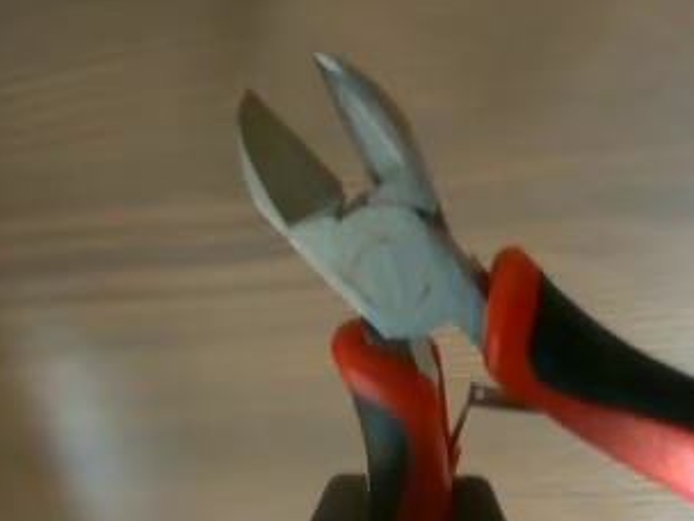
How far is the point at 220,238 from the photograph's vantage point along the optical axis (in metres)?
0.208

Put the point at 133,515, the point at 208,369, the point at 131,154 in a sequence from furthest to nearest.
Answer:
the point at 133,515, the point at 208,369, the point at 131,154

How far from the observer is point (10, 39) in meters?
0.205

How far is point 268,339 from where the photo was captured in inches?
8.50

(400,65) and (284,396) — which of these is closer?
(400,65)

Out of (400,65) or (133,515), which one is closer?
(400,65)

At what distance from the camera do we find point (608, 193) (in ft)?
0.564

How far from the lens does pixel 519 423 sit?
20.2 centimetres

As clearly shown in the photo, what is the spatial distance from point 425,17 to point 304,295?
8.2 centimetres

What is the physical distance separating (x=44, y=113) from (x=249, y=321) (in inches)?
3.17

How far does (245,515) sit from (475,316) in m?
0.184

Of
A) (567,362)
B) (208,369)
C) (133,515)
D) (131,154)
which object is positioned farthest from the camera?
(133,515)

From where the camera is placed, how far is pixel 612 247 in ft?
0.579

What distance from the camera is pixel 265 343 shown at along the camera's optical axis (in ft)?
0.712

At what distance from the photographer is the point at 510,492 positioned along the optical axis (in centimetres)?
21.2

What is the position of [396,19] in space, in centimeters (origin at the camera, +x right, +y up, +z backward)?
(1.2, 5.7, -17.2)

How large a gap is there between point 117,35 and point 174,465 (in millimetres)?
134

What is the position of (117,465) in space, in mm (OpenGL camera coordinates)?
(-75, -67, -252)

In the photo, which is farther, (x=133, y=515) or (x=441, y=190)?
(x=133, y=515)

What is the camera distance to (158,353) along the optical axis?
23.0cm

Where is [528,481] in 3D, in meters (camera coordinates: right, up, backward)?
(0.052, -0.063, -0.208)

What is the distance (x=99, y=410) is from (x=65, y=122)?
0.093m

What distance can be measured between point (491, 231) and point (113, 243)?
10.9 cm
